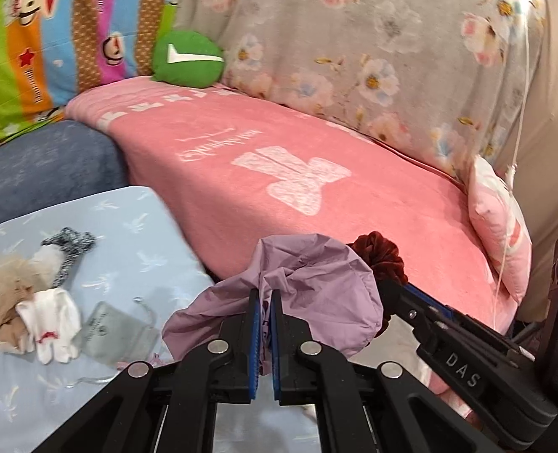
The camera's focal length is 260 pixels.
> How far from the camera would you say the pink blanket at (304, 175) is? In mm, please. Roughly is fine.
578 mm
> Please report the distance between the lens and the spot at pixel (272, 40). In mm, please. Roughly is fine.
873 mm
> Depth-wise, which is further back, the spot at pixel (262, 112) or the spot at pixel (112, 375)?
The spot at pixel (262, 112)
> Between the spot at pixel (203, 57) and the spot at pixel (354, 16), which is further from where the shot was taken?
The spot at pixel (203, 57)
> Judging from the image, how far is the pink blanket at (304, 175) from the spot at pixel (160, 373)? In mm, please. Roughly is fine.
546 mm
> More than 2000 mm between the camera and the spot at pixel (413, 152)? Write 1 for yes and 0 for no.
0
> Please tell me the depth of the spot at pixel (160, 373) as seen from the camera. In mm, please. Roughly is fine.
64 mm
